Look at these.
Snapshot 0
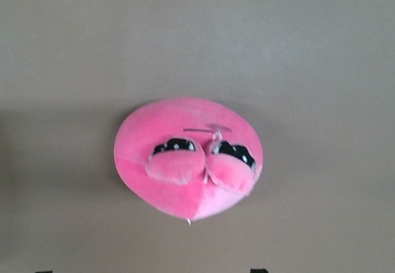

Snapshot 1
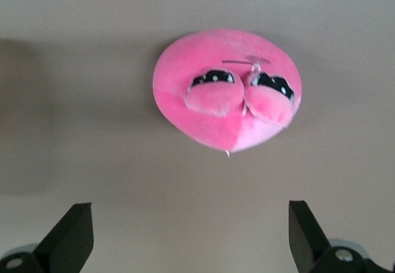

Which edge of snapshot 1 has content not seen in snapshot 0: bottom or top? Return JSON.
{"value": "bottom"}
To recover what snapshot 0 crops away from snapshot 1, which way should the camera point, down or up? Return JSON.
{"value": "down"}
